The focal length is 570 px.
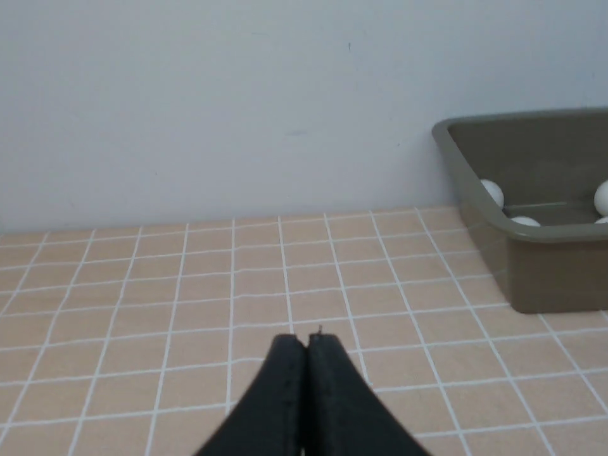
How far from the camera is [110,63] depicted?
520mm

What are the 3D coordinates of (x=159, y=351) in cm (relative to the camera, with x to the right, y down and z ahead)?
(-10.9, 9.3, 43.0)

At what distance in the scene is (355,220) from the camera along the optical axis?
590mm

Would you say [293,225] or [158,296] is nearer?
[158,296]

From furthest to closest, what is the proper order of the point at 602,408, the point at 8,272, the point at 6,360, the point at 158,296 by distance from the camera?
the point at 8,272 > the point at 158,296 > the point at 6,360 > the point at 602,408

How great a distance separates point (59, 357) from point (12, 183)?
0.231 meters

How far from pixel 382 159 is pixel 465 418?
294 mm

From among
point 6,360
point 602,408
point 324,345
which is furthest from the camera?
point 6,360

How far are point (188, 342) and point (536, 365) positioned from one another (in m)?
0.253

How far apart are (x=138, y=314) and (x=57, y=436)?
12.4 cm

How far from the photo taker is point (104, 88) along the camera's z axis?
531 millimetres

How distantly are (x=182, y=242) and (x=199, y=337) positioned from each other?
0.147m

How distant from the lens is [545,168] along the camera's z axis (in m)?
0.577

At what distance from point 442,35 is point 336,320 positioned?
0.916ft

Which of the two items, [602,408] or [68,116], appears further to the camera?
[68,116]

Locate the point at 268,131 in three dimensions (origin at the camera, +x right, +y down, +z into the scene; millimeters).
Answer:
(-35, -95, 563)

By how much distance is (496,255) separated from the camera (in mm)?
453

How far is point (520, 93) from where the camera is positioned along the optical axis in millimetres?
562

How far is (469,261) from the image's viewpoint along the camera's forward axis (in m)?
0.517

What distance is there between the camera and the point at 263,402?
0.087m

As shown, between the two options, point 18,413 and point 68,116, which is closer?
point 18,413

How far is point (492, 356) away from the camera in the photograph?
0.410 m

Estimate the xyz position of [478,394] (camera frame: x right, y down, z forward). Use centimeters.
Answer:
(11.5, 11.0, 38.0)
